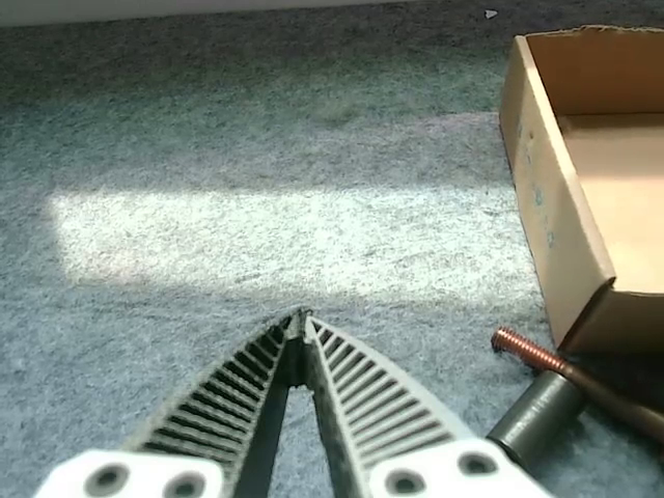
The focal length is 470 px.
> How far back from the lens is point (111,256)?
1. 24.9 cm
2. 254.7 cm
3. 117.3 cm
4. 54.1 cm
1. 24.9 cm
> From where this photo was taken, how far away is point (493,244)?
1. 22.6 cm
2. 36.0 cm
1. 22.6 cm
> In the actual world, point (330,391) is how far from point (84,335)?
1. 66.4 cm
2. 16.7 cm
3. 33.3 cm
2. 16.7 cm
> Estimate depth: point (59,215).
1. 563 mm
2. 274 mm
2. 274 mm
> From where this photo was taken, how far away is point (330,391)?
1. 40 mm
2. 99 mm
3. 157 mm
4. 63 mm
2. 99 mm
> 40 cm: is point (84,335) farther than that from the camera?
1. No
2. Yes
1. No
